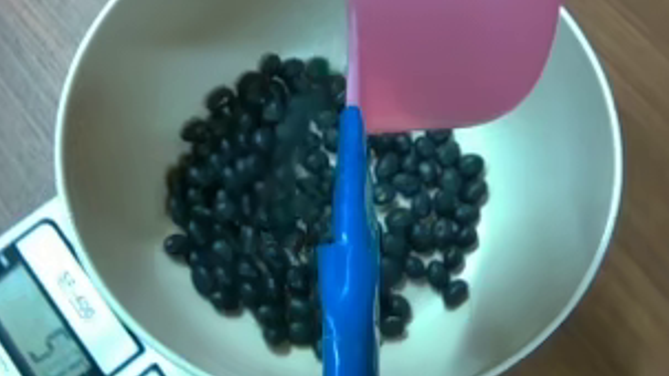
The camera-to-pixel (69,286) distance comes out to twenty-eight centimetres.
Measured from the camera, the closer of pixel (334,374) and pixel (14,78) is pixel (334,374).
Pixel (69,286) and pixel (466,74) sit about twenty centimetres from each other.
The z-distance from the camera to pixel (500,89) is thirteen centimetres.
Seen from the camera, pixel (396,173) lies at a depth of twenty-seven centimetres.
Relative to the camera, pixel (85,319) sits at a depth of twenty-seven centimetres.
